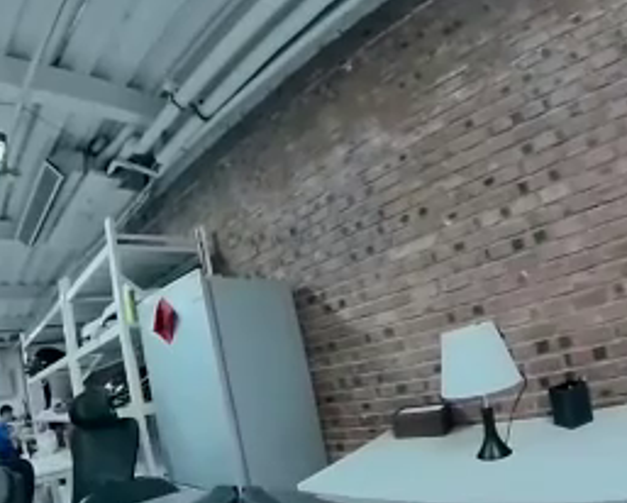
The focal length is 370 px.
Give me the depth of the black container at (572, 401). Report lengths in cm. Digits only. 94.2
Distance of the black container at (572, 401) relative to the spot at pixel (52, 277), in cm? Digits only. 519.7
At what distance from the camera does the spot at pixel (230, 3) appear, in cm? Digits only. 175.2
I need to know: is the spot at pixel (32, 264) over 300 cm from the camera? Yes.
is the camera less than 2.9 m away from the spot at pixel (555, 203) Yes.
